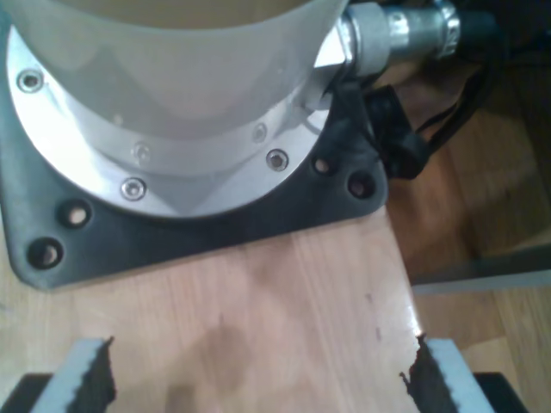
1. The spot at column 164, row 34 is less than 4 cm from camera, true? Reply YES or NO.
NO
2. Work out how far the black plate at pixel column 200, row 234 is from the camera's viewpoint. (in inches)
7.3
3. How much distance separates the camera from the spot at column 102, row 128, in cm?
12.5
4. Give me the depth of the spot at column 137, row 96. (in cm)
10.0
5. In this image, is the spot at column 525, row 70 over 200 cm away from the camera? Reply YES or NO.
NO
